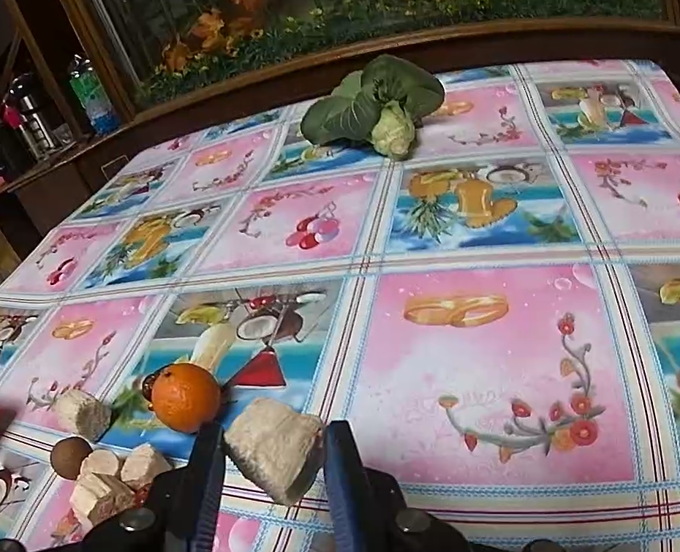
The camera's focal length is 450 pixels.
Prompt: Taking point <553, 515> as the closer one, how much farther is the fruit-print tablecloth at <496, 368>? A rough figure will do. Answer in a sentence.
Response: The depth gap between point <553, 515> and the farther fruit-print tablecloth at <496, 368> is 0.06 meters.

Prompt: What depth does the camera see point <134, 47> at? A rough figure will do. Answer in a sentence.
Response: In this image, the depth of point <134, 47> is roughly 1.30 meters.

Prompt: How far is the fruit-print tablecloth at <496, 368> from point <134, 47>? A rough figure will do. Tell me briefly.
Response: Straight-line distance, the fruit-print tablecloth at <496, 368> to point <134, 47>: 1.58 meters.

Prompt: Find the distance between point <158, 231> and the camera. A rough figure will do. Answer in a sentence.
Response: The distance from the camera to point <158, 231> is 0.42 meters.

